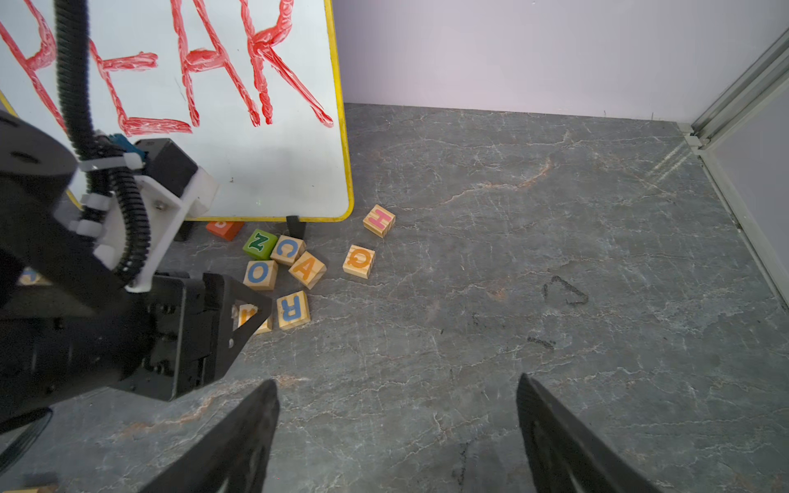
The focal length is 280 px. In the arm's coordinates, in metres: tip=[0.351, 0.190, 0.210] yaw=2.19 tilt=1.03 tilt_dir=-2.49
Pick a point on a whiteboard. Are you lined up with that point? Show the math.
Whiteboard: pixel (272, 149)
Where the gripper would land if lowered vertically: (405, 418)
Error right in the image ≈ -0.140 m
Error up in the image ≈ 0.227 m
Image right, in the arm's axes = (cos(yaw), sin(yaw)) = (cos(2.19), sin(2.19)) = (-0.580, 0.814)
Image up, in the arm's axes = (-sin(yaw), cos(yaw)) = (-0.814, -0.580)
Move = error right · image right + error up · image up = -0.140 · (-0.580, 0.814) + 0.227 · (-0.814, -0.580) = (-0.104, -0.246) m
New position = tip + move = (0.351, 0.190) + (-0.104, -0.246) = (0.247, -0.056) m
Length of the move = √((-0.104)² + (-0.246)²) = 0.267 m
Lined up (within 0.02 m)? 0.267 ≥ 0.02, so no
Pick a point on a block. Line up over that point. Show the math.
Block: pixel (291, 305)
Where the gripper would land if lowered vertically: (405, 418)
Error right in the image ≈ -0.122 m
Error up in the image ≈ 0.097 m
Image right, in the arm's axes = (cos(yaw), sin(yaw)) = (cos(2.19), sin(2.19)) = (-0.580, 0.814)
Image up, in the arm's axes = (-sin(yaw), cos(yaw)) = (-0.814, -0.580)
Move = error right · image right + error up · image up = -0.122 · (-0.580, 0.814) + 0.097 · (-0.814, -0.580) = (-0.008, -0.156) m
New position = tip + move = (0.351, 0.190) + (-0.008, -0.156) = (0.343, 0.034) m
Length of the move = √((-0.008)² + (-0.156)²) = 0.156 m
Lined up to begin with (within 0.02 m)? 0.156 ≥ 0.02, so no
